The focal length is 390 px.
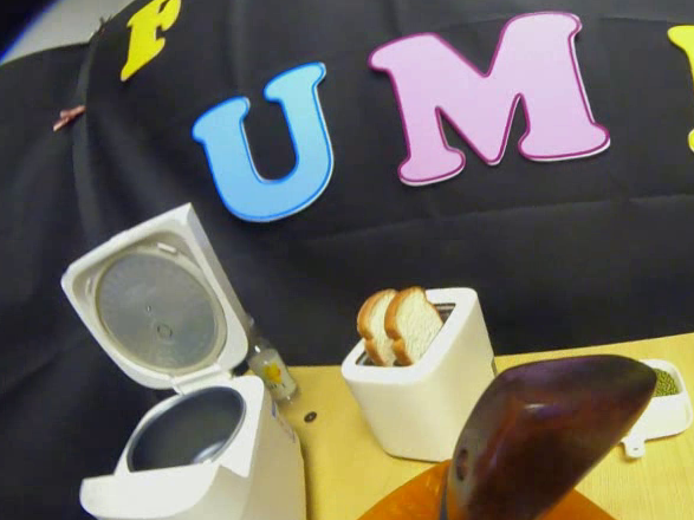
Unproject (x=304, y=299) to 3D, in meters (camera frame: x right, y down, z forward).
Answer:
(-0.089, 0.088, 0.769)

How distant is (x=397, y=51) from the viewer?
553 millimetres

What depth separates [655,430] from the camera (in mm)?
264

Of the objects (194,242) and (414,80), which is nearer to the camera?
(194,242)

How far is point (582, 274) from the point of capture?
0.555 m

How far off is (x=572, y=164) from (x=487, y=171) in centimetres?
14.1

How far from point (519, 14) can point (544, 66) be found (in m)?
0.124

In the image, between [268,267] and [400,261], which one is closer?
[400,261]

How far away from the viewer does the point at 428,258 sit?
655 millimetres

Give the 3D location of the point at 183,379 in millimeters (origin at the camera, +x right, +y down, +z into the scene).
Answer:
(-246, 175, 478)

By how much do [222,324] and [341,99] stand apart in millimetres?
451

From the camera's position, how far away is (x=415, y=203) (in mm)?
634

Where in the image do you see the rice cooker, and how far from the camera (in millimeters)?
(200, 476), 249 millimeters

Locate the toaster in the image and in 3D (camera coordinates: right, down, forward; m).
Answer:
[425,388], at (0.071, 0.142, 0.347)

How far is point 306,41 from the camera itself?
59.8 centimetres

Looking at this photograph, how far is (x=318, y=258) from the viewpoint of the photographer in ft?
2.390

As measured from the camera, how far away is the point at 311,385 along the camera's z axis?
26.94 inches

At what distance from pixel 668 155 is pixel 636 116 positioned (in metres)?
0.094
